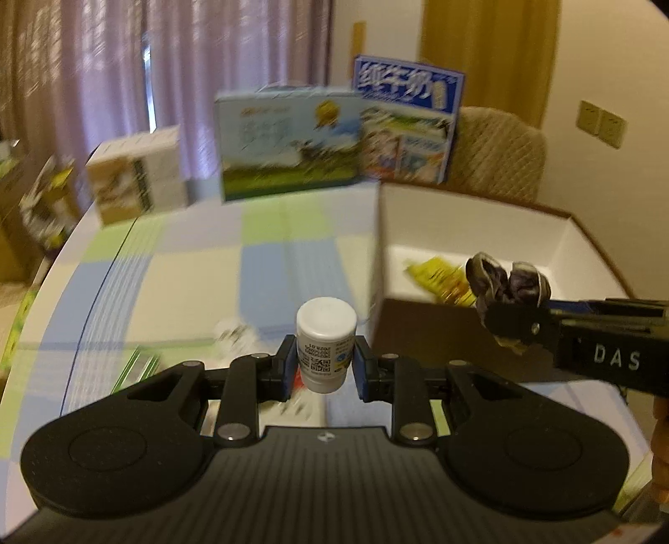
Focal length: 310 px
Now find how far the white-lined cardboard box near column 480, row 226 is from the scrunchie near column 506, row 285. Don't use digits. Three hundred fifteen millimetres
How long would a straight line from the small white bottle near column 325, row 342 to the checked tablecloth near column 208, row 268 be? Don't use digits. Three hundred forty-four millimetres
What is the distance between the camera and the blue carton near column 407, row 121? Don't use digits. Five hundred seventy-seven millimetres
